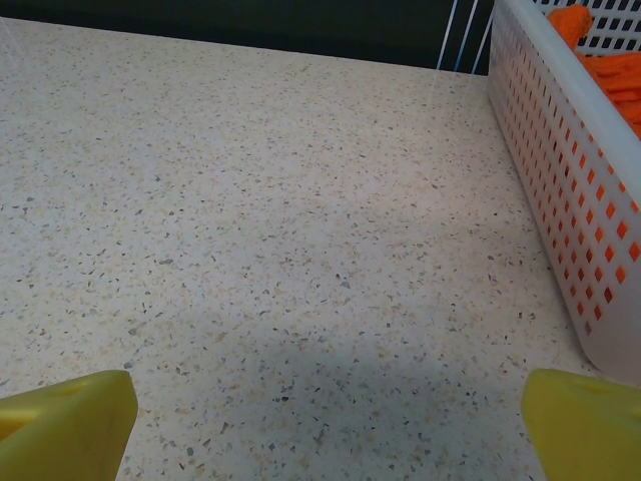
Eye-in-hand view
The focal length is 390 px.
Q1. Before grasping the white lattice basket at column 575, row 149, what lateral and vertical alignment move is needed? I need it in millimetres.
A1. right 115 and up 32

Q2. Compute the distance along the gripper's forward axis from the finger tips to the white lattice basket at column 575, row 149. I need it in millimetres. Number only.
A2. 112

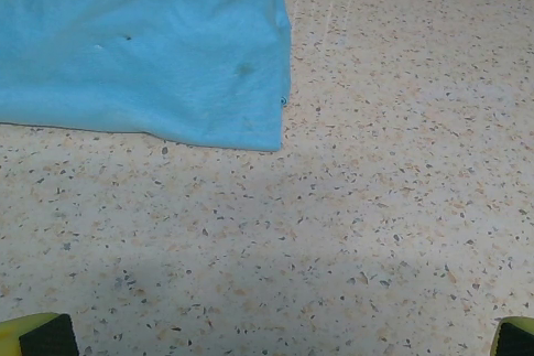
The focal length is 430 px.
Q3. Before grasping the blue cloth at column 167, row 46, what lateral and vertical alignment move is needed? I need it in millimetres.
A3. left 68 and up 28

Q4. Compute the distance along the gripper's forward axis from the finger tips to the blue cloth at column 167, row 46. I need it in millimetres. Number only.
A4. 195

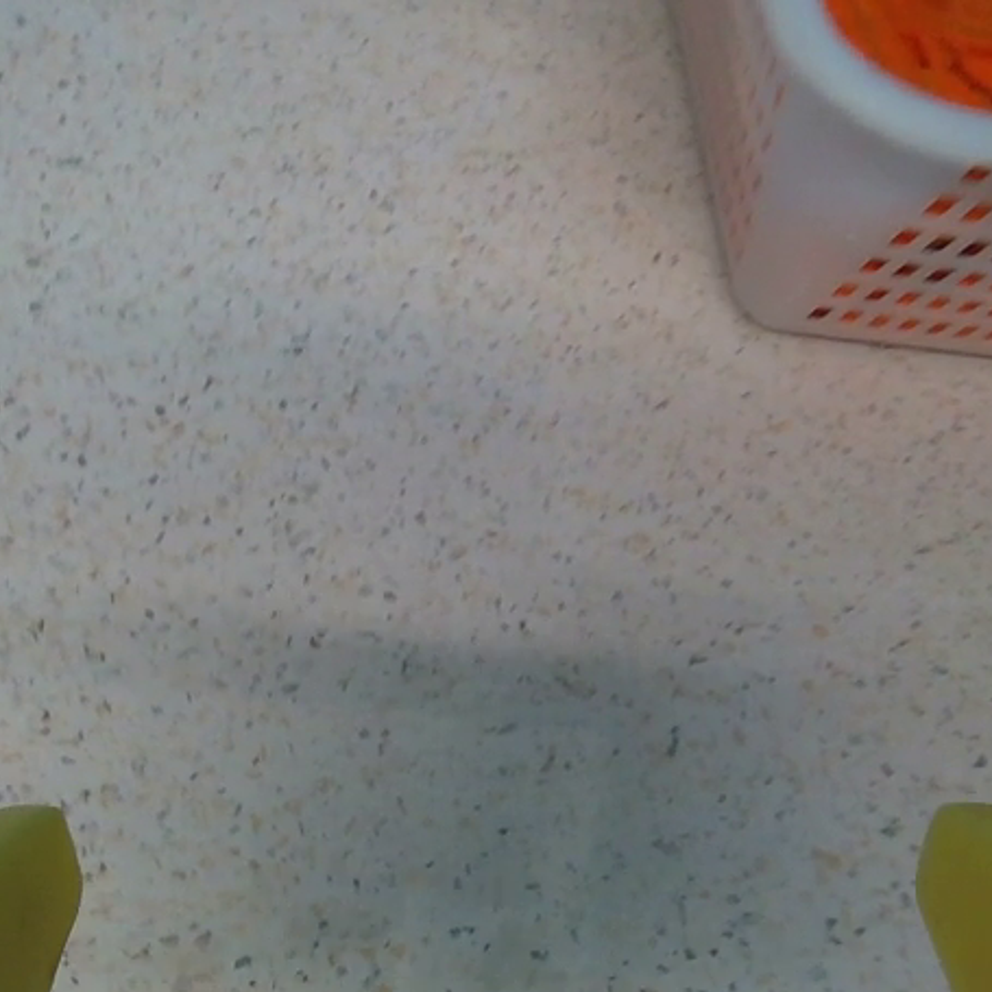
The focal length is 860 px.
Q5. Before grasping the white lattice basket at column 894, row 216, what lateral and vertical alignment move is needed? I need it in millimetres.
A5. right 103 and up 49

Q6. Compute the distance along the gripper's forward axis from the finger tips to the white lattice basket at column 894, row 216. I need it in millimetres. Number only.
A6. 161

